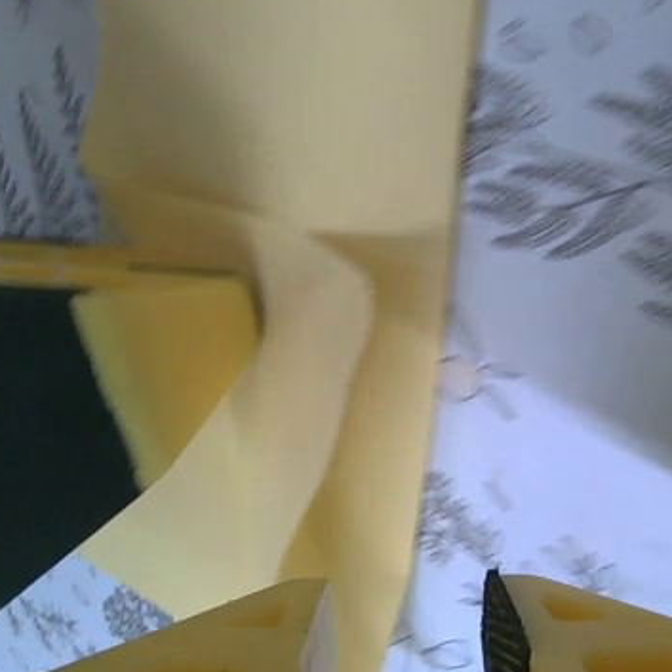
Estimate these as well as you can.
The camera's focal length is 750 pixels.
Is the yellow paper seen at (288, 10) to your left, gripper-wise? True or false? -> True
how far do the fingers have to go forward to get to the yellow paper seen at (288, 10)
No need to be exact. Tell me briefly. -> Roughly 7 centimeters ahead of the tips.
